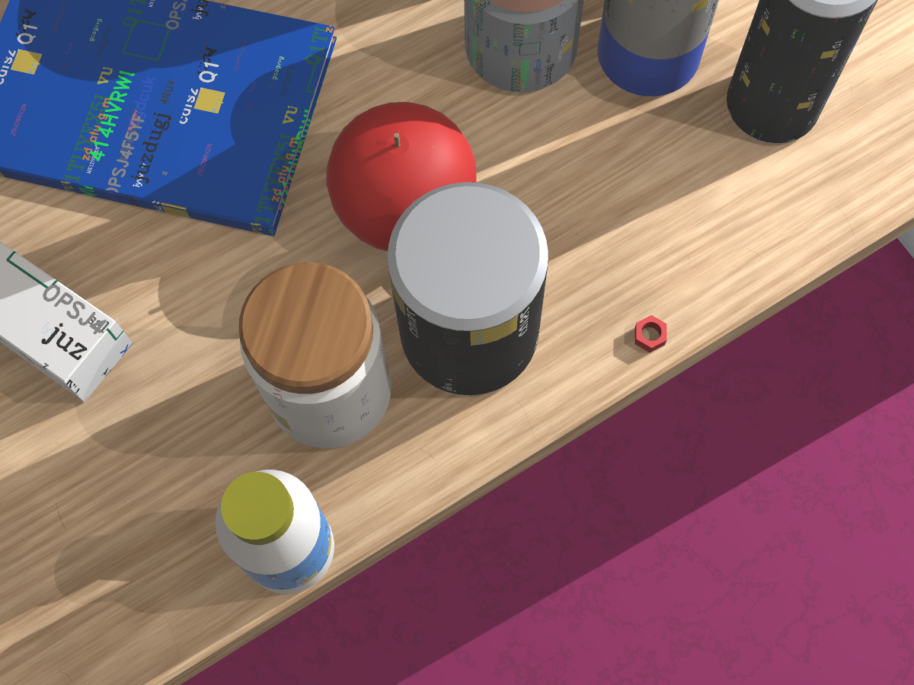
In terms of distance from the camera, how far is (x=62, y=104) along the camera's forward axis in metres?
0.735

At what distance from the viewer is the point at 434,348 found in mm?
623

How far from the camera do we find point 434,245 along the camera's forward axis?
59.6 cm

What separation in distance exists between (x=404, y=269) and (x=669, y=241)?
18.7 cm

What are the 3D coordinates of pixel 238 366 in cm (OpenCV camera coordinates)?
(-11.7, 1.3, 69.4)

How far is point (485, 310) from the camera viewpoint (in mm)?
585

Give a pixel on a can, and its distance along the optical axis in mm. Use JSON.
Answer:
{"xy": [468, 286], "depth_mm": 589}

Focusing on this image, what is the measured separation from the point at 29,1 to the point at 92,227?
0.482ft

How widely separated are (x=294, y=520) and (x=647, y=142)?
306mm

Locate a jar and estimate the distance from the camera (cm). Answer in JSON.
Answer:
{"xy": [316, 354], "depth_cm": 58.2}

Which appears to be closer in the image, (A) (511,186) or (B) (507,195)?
(B) (507,195)

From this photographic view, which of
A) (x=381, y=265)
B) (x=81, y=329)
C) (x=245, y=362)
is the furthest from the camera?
(x=381, y=265)

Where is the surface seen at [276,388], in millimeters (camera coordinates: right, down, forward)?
(-83, 21, 595)

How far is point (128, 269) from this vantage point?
0.714 m

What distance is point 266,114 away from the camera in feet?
2.397

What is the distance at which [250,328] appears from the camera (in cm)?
58.7

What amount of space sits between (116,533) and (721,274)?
0.348 meters

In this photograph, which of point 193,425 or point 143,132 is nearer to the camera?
point 193,425

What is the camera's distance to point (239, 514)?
22.20 inches
